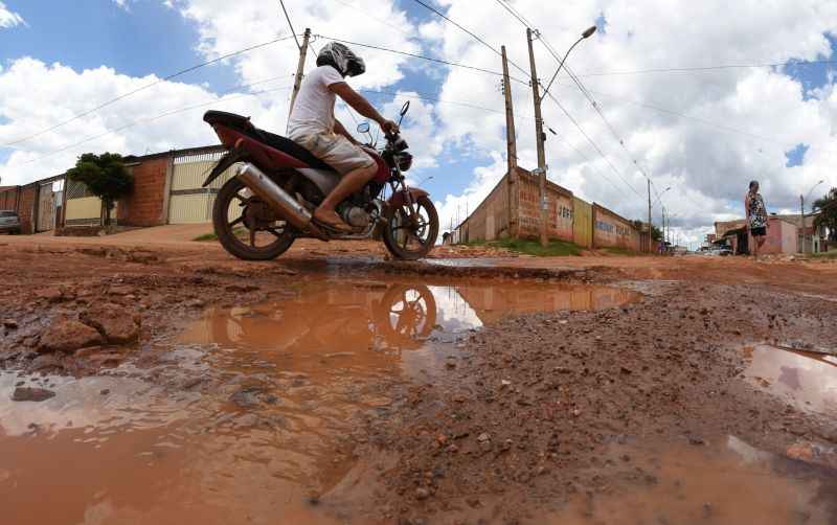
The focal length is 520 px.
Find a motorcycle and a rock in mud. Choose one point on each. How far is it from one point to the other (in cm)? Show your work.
Motorcycle: pixel (303, 185), depth ≈ 421.2 cm
Rock in mud: pixel (68, 336), depth ≈ 198.4 cm
Gap in the image plane ≈ 98.8 cm
Depth gap = 421.2 − 198.4 = 222.8 cm
Straight-line distance = √(gap in the image plane² + depth gap²) = √(98.8² + 222.8²) = 243.7 cm
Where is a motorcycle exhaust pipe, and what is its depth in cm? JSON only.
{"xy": [277, 199], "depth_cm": 391.4}
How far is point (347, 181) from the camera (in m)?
4.055
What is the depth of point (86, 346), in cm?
199.0
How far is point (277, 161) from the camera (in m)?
4.007
